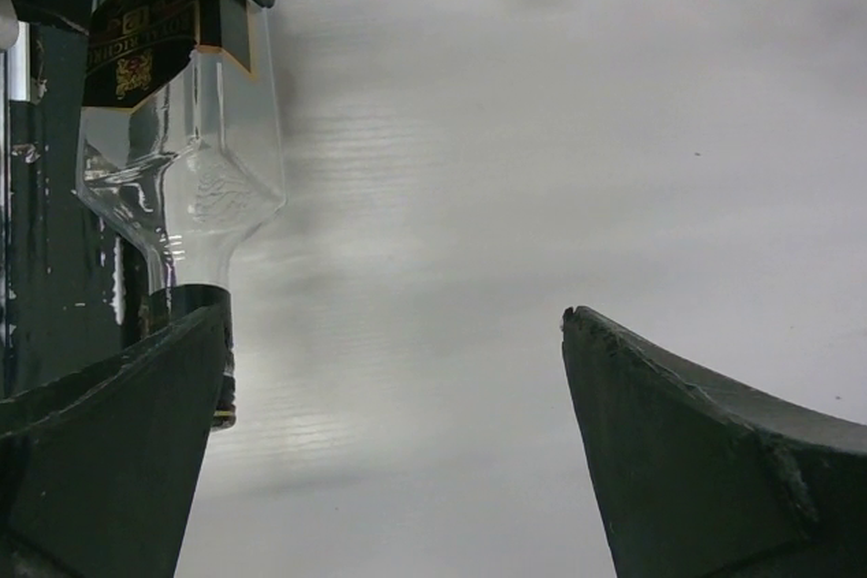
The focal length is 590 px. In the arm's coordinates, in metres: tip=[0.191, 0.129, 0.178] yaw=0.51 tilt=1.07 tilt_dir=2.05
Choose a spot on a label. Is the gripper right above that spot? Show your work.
Label: pixel (170, 17)
Spot straight below the gripper: (380, 340)
Error right in the image ~ -0.085 m
Error up in the image ~ 0.121 m
Image right, in the arm's axes = (cos(yaw), sin(yaw)) = (cos(0.51), sin(0.51)) = (0.873, 0.488)
Image up, in the arm's axes = (-sin(yaw), cos(yaw)) = (-0.488, 0.873)
Move = error right * image right + error up * image up = -0.085 * (0.873, 0.488) + 0.121 * (-0.488, 0.873) = (-0.133, 0.064) m
New position = tip + move = (0.191, 0.129) + (-0.133, 0.064) = (0.058, 0.193) m
Distance to move = sqrt((-0.133)**2 + 0.064**2) = 0.148 m
Lined up (within 0.02 m)? 0.148 >= 0.02, so no
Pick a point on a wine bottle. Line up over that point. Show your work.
Wine bottle: pixel (178, 181)
Spot straight below the gripper: (380, 340)
Error right in the image ~ -0.076 m
Error up in the image ~ 0.054 m
Image right, in the arm's axes = (cos(yaw), sin(yaw)) = (cos(0.51), sin(0.51)) = (0.873, 0.488)
Image up, in the arm's axes = (-sin(yaw), cos(yaw)) = (-0.488, 0.873)
Move = error right * image right + error up * image up = -0.076 * (0.873, 0.488) + 0.054 * (-0.488, 0.873) = (-0.093, 0.010) m
New position = tip + move = (0.191, 0.129) + (-0.093, 0.010) = (0.098, 0.139) m
Distance to move = sqrt((-0.093)**2 + 0.010**2) = 0.094 m
Already lined up (within 0.02 m)? 0.094 >= 0.02, so no
